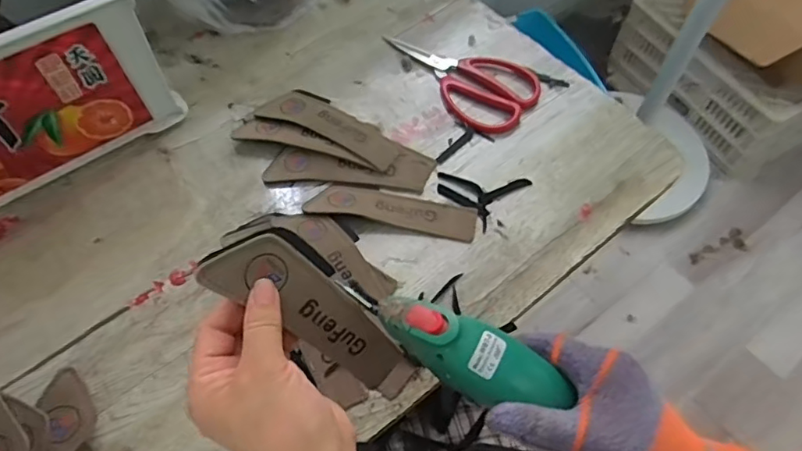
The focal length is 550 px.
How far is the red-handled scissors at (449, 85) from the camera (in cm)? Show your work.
Edges: (391, 45), (536, 74)
True size parallel to the image plane ≈ 16.6 cm
Size in pixels = √((536 − 391)² + (74 − 45)²) = 148 px
Distance = focal length × true size ÷ size in pixels = 550 × 16.6 ÷ 148 = 61.7 cm
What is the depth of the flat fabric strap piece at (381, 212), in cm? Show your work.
Edges: (311, 198), (476, 229)
True size parallel to the image plane ≈ 15.7 cm
Size in pixels = √((476 − 311)² + (229 − 198)²) = 168 px
Distance = focal length × true size ÷ size in pixels = 550 × 15.7 ÷ 168 = 51.4 cm
